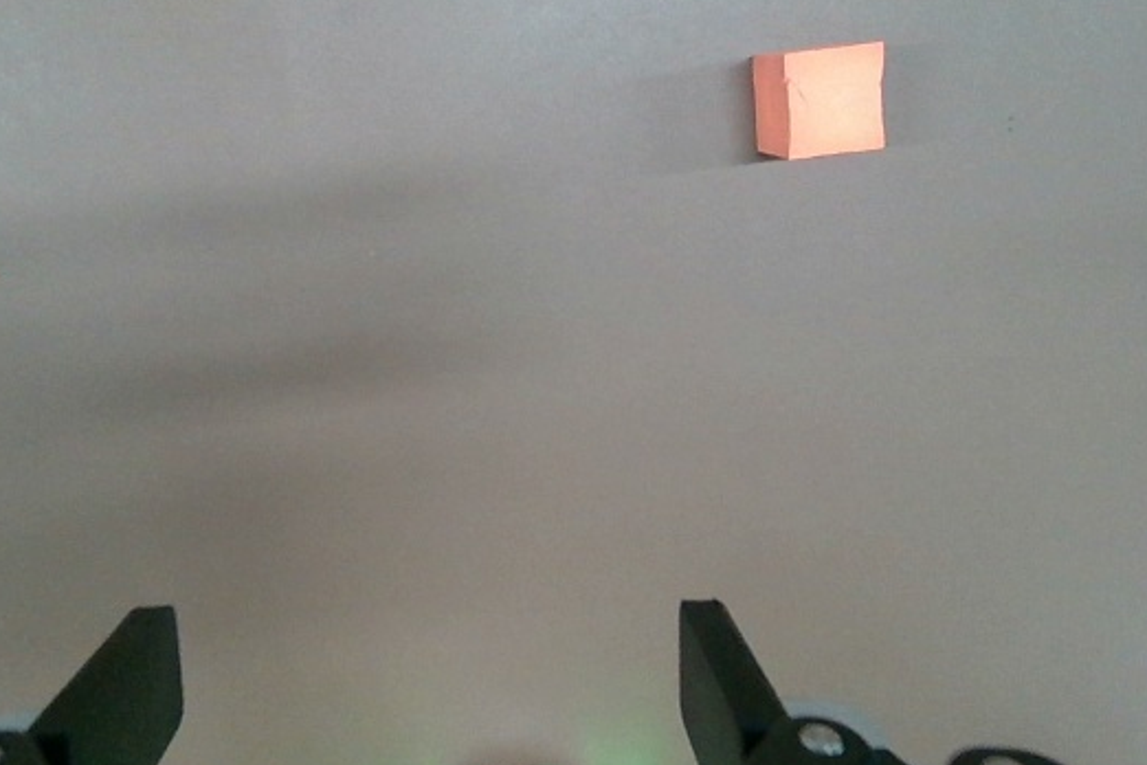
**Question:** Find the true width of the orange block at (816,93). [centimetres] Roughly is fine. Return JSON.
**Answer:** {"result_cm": 7}

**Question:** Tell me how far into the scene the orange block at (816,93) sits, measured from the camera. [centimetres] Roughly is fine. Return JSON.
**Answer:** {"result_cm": 49}

